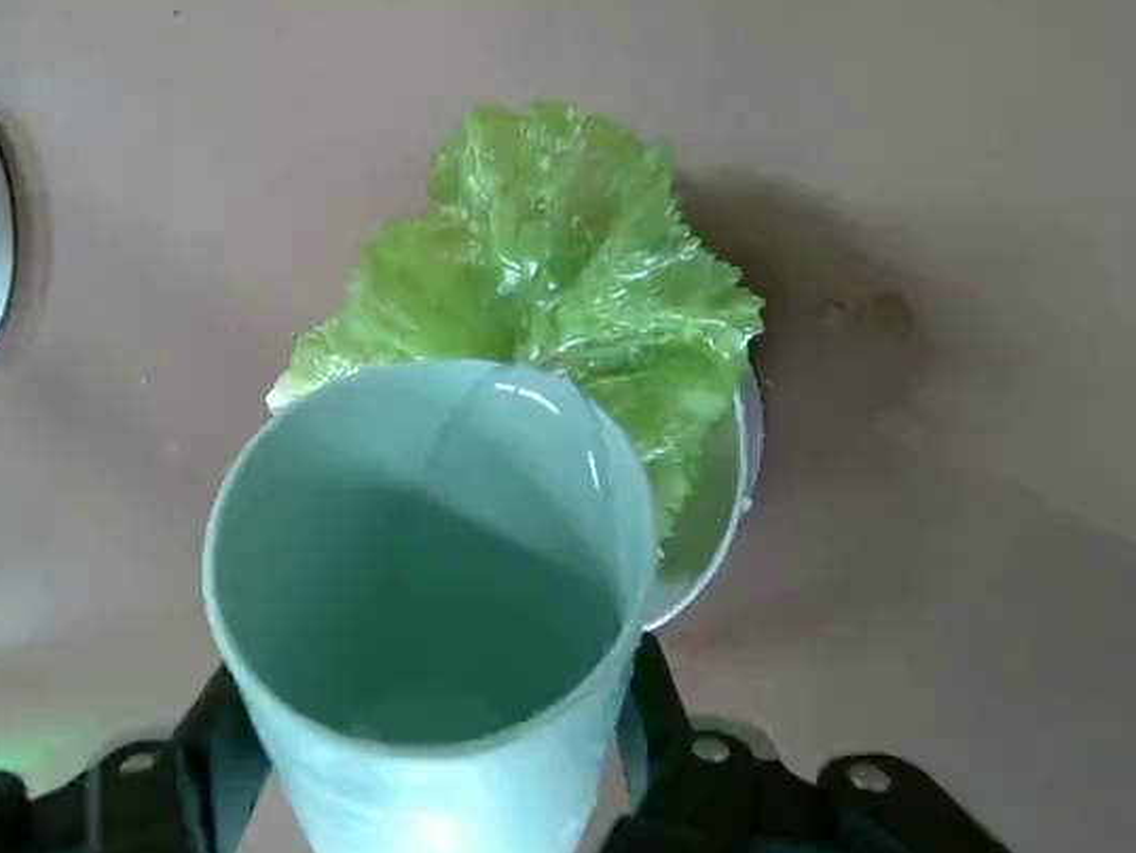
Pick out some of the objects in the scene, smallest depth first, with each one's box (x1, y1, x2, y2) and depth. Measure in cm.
white bowl: [645, 370, 764, 631]; 20.7 cm
green lettuce leaf: [271, 102, 762, 538]; 21.5 cm

